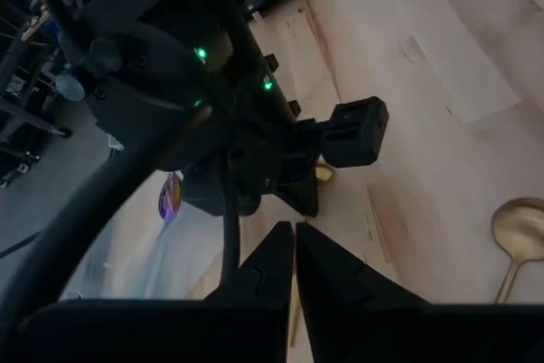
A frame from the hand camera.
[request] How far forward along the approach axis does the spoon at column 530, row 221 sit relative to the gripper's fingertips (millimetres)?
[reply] 89mm
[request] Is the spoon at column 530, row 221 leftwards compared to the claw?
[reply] No
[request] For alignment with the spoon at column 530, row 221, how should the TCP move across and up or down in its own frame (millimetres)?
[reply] 156mm right, 37mm down
